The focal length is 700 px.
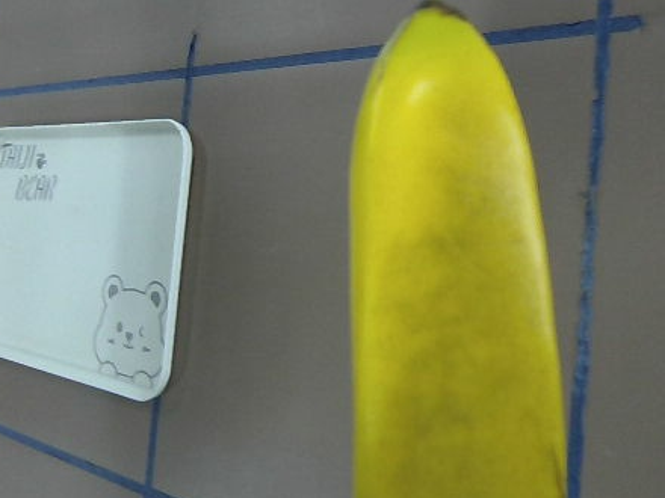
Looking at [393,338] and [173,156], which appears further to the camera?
[173,156]

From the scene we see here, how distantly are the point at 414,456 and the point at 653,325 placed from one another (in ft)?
1.089

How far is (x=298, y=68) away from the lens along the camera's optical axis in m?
0.592

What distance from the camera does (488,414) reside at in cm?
12.0

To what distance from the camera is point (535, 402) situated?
0.401 feet

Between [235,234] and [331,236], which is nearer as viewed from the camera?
[331,236]

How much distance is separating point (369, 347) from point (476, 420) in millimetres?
23

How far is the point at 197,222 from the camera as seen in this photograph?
660 millimetres

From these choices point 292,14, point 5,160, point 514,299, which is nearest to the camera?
point 514,299

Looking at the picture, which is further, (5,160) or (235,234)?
(5,160)

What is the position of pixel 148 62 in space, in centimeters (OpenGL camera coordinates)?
(-18.6, 19.1, -72.0)

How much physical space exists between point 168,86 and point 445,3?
0.312 m

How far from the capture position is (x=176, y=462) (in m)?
0.657

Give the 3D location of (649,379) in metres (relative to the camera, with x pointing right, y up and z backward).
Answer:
(0.187, -0.078, -0.404)

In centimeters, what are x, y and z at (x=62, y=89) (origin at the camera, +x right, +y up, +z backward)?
(-30.6, 18.2, -81.5)

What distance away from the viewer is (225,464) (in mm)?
617

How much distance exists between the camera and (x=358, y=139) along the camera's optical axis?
0.139 meters

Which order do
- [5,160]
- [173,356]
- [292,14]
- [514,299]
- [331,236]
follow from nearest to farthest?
[514,299], [331,236], [292,14], [173,356], [5,160]

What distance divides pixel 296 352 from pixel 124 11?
0.427m

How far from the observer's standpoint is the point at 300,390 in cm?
57.1

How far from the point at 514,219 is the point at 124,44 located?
705mm

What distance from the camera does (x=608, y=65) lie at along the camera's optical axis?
42.6 cm
